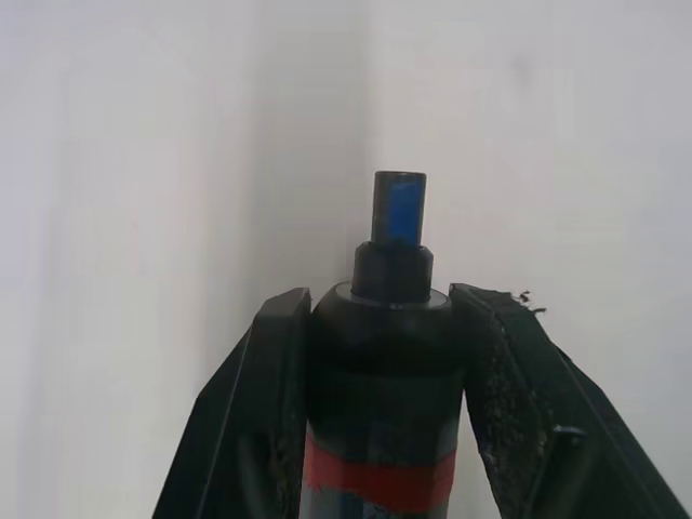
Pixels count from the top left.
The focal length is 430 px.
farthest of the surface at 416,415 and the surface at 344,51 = surface at 344,51
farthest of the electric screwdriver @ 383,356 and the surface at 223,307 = surface at 223,307
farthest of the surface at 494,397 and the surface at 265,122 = surface at 265,122
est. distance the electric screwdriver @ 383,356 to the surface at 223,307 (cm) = 9.5
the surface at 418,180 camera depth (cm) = 8.1
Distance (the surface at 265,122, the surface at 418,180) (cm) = 10.7
